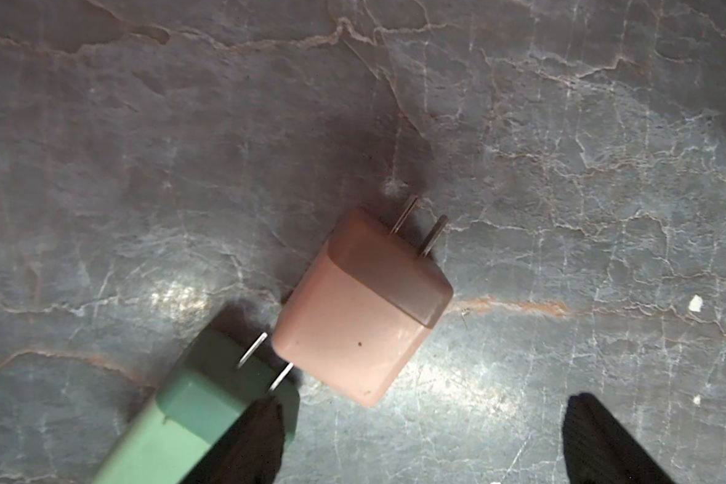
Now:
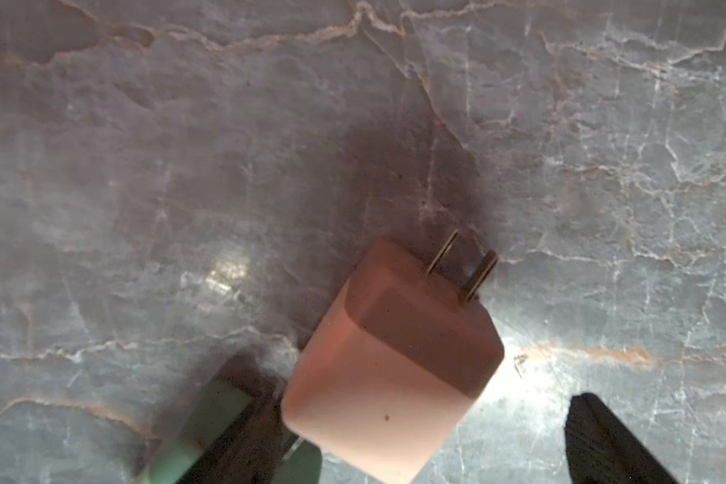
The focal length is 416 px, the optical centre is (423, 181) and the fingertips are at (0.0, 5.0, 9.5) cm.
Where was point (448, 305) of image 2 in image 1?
[410, 256]
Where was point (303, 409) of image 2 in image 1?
[290, 338]
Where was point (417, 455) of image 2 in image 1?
[384, 376]
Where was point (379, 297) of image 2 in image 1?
[356, 245]
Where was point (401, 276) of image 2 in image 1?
[373, 229]
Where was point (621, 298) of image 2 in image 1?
[545, 261]
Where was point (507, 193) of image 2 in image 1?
[456, 173]
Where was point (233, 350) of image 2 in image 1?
[224, 304]
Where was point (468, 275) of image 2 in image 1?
[425, 236]
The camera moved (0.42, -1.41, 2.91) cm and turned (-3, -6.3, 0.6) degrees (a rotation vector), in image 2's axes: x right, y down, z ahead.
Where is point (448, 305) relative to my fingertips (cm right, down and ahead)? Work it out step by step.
Match in image 1: (410, 256)
Lens distortion: small
Corrected for the turn = (410, 256) rotated by (3, 6.3, -0.6) degrees = (456, 234)
Parallax in y = 234 - 305 = -71 px
Pixels from centre = 234 - 181 = 53 px
Depth = (focal length · move down - pixels from centre · move ahead) / parallax = (416 · (-1.41) - 53 · 2.91) / (-71) = (-586.56 - 154.23) / (-71) = -740.79 / (-71) = 10.4 cm
Right of the camera ≈ 0.6 cm
Down from the camera ≈ 2.9 cm
From the fingertips = (right, down, depth) - fingertips = (0.6, 2.9, 10.4) - (0.0, 5.0, 9.5) = (0.6, -2.1, 0.9) cm
Is that point where the fingertips would close? no
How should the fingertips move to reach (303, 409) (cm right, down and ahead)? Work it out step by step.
Match in image 1: (290, 338)
Lens distortion: small
Corrected for the turn = (290, 338) rotated by (3, 6.3, -0.6) degrees = (342, 311)
Parallax in y = 311 - 409 = -98 px
Pixels from centre = 311 - 181 = 130 px
Depth = (focal length · move down - pixels from centre · move ahead) / parallax = (416 · (-1.41) - 130 · 2.91) / (-98) = (-586.56 - 378.3) / (-98) = -964.86 / (-98) = 9.8 cm
Right of the camera ≈ -2.8 cm
Down from the camera ≈ 5.1 cm
From the fingertips = (right, down, depth) - fingertips = (-2.8, 5.1, 9.8) - (0.0, 5.0, 9.5) = (-2.8, 0.1, 0.3) cm
Is that point where the fingertips would close? maybe
